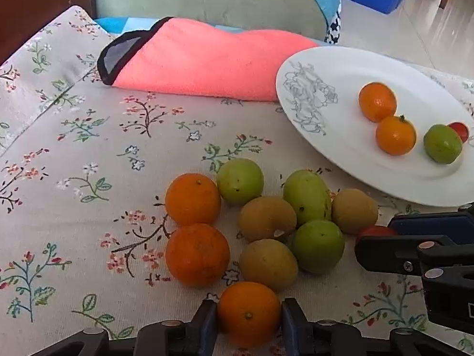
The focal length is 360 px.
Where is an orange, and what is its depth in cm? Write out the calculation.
Location: (197, 257)
Endpoints: (165, 255), (229, 255)
Size in pixels = 229 - 165 = 64 px
True size ≈ 3.2 cm
Distance from the camera = focal length * true size / size in pixels = 360 * 3.2 / 64 = 18.0 cm
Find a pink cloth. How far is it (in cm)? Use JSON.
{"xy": [189, 57], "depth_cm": 28.0}
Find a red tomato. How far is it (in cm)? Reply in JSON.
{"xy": [461, 128], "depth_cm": 27.4}
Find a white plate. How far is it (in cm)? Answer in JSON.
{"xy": [319, 83], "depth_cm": 29.6}
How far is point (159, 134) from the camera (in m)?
0.249
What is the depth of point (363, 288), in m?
0.192
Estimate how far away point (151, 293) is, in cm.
17.7
